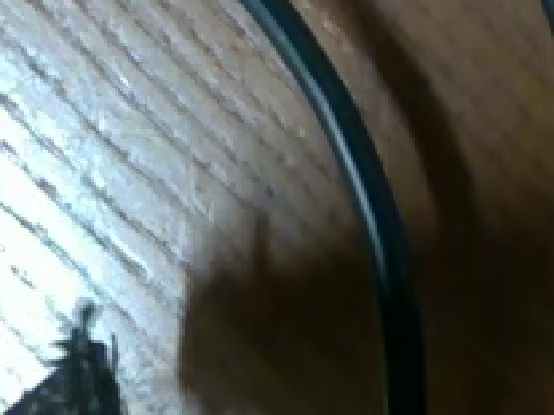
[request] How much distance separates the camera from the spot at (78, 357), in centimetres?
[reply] 11.6 centimeters
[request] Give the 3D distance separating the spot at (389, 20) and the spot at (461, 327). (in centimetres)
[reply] 3.9 centimeters
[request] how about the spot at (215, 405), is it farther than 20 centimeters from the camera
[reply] no
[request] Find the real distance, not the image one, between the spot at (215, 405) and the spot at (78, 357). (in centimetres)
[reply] 1.8 centimeters
